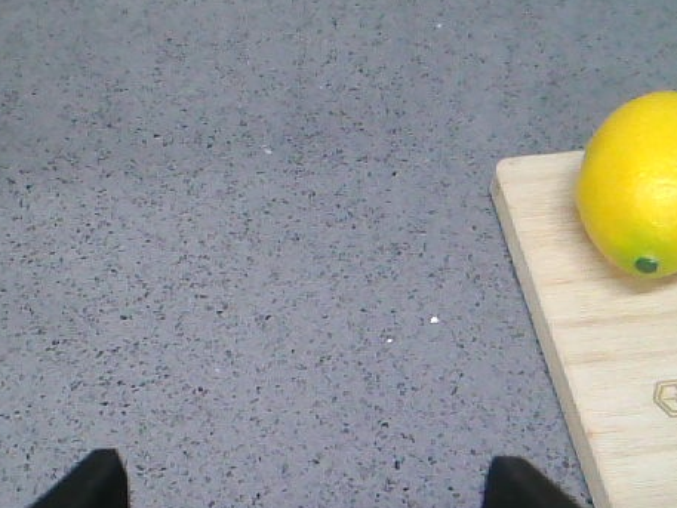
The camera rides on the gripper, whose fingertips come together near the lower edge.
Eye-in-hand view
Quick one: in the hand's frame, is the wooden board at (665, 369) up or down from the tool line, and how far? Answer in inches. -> 2.5 inches down
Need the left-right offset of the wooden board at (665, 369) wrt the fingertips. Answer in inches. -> 5.9 inches to the right
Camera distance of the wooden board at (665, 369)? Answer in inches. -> about 12.0 inches
